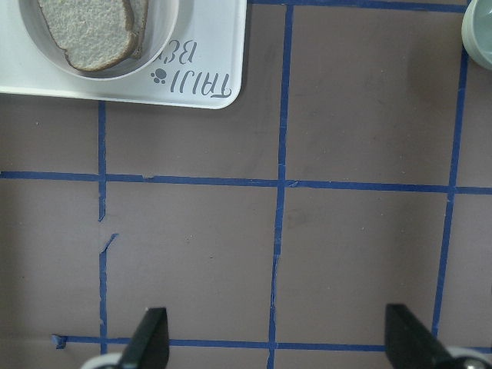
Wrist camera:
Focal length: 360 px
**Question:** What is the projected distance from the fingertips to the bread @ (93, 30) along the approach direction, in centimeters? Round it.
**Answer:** 29 centimeters from the fingertips.

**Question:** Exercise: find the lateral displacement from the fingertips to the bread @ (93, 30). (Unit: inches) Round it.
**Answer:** That's 8 inches left.

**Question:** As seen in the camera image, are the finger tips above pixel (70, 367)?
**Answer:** Yes.

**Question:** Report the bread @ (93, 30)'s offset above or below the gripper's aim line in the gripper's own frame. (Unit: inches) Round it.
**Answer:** You'd move 8 inches up.

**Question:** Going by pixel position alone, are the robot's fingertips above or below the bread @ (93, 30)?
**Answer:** In the picture, the robot's fingertips are below the bread @ (93, 30).

